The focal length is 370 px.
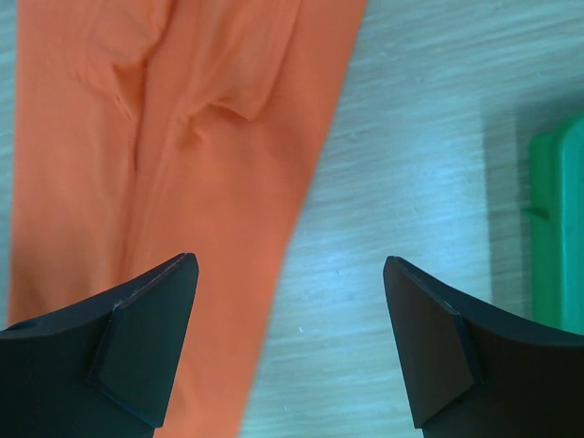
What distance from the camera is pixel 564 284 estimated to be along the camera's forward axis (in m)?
0.214

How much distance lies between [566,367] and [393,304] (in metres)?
0.089

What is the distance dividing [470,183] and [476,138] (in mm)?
32

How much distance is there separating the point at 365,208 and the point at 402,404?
0.178 meters

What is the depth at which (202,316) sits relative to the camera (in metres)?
0.296

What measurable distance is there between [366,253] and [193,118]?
16.5 centimetres

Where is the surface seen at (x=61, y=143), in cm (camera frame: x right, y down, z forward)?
(-17.9, -5.9, 28.5)

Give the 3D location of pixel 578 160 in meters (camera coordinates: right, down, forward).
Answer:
(0.161, -0.033, 0.203)

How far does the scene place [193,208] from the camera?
11.16 inches

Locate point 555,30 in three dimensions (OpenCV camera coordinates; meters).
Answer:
(0.171, -0.123, 0.237)

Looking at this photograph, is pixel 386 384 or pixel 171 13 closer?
pixel 171 13

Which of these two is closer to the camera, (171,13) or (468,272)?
(171,13)

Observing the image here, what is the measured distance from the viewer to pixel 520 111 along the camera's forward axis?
0.250 metres

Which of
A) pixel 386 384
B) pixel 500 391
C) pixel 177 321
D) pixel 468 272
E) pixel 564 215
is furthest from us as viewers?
pixel 386 384

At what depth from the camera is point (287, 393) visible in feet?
1.057

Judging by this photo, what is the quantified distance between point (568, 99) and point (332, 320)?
23.2cm

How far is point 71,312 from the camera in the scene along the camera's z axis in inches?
3.40

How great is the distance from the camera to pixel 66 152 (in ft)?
0.941

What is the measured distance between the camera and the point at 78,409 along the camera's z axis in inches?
2.80

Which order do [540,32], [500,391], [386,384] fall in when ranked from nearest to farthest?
[500,391]
[540,32]
[386,384]

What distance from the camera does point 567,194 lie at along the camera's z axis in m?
0.200

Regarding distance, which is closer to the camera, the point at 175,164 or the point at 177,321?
the point at 177,321

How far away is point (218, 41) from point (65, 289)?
241mm
